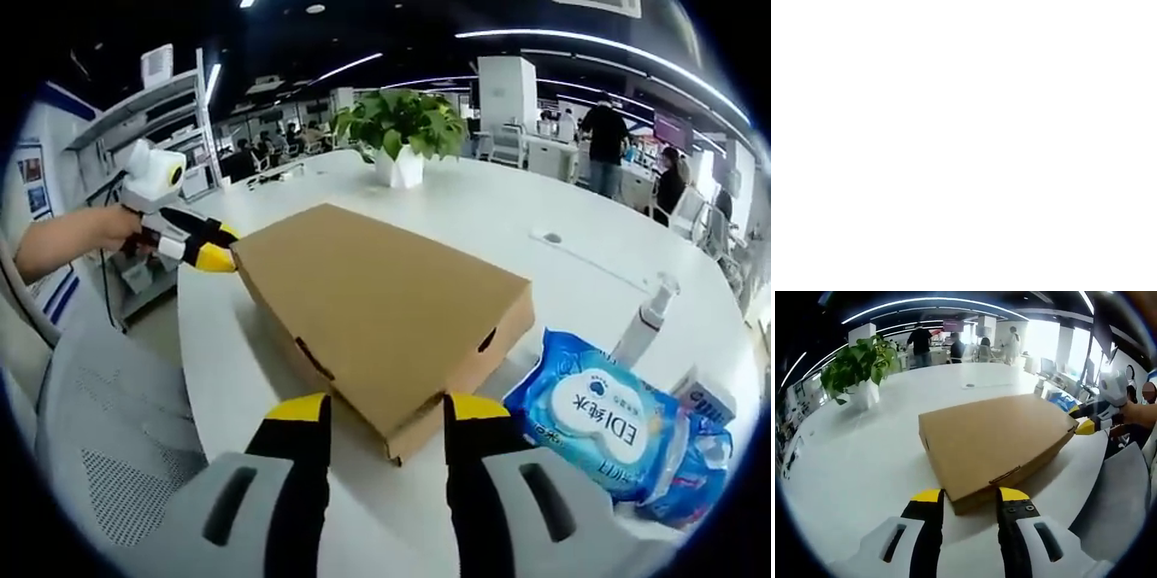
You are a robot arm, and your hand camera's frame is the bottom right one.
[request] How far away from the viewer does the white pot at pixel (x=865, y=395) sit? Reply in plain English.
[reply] About 35.3 cm from the camera.
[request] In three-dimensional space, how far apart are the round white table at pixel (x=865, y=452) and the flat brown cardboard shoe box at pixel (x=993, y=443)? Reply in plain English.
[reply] I get 30.6 cm.
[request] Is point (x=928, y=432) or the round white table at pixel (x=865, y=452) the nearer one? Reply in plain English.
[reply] I'd say point (x=928, y=432).
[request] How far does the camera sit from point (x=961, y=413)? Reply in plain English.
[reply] I'd say 18.8 cm.
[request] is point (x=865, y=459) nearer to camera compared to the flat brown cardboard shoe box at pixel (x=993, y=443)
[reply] no
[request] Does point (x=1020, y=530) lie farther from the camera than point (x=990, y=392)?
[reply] no
